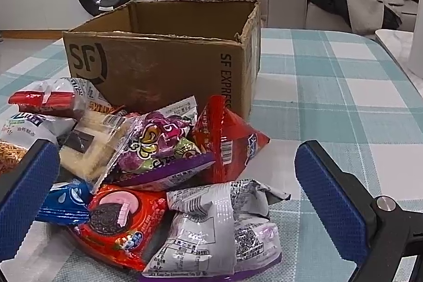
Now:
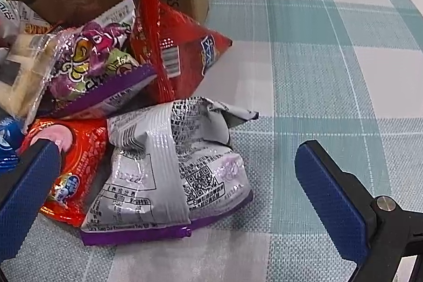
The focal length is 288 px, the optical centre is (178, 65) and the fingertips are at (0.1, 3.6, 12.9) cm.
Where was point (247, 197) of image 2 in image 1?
[277, 258]
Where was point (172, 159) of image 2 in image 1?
[230, 222]
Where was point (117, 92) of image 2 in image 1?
[180, 172]
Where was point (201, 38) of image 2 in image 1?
[249, 135]
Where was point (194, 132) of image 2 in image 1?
[243, 205]
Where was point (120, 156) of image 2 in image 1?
[185, 219]
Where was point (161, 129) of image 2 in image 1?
[223, 200]
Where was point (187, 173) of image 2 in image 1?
[237, 235]
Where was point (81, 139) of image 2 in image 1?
[145, 205]
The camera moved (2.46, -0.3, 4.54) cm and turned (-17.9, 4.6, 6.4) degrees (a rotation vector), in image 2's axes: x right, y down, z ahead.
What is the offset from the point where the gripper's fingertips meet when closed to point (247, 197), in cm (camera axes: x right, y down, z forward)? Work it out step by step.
In image 1: (277, 258)
Lens distortion: too large to triangulate
Depth: about 13.0 cm
Right of the camera: about 3.5 cm
Down from the camera: about 6.6 cm
From the fingertips = (right, down, depth) - fingertips = (3.5, 6.6, 13.0) - (0.1, 3.6, 12.9) = (3.4, 3.0, 0.1) cm
Would closing now pinch that exact spot? no
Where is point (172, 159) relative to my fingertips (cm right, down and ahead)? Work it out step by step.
In image 1: (230, 222)
Lens distortion: too large to triangulate
Depth: about 11.0 cm
Right of the camera = (x - centre x) * depth / focal length = (172 - 178) * 11.0 / 288 = -0.2 cm
Down from the camera = (y - centre y) * depth / focal length = (159 - 65) * 11.0 / 288 = 3.6 cm
From the fingertips = (right, down, depth) - fingertips = (-0.2, 3.6, 11.0) - (0.1, 3.6, 12.9) = (-0.3, 0.0, -1.9) cm
Would closing now pinch that exact spot? yes
